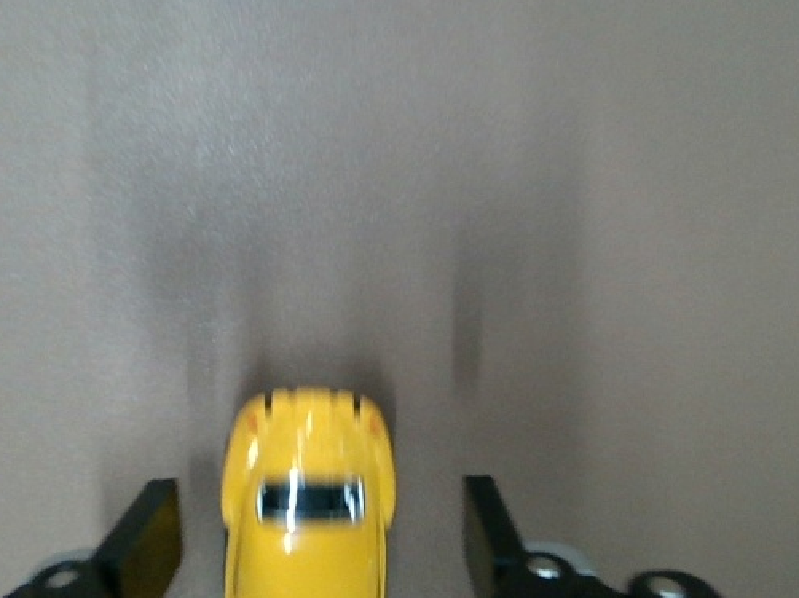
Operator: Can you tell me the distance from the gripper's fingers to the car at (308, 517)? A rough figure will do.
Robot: 3 cm.
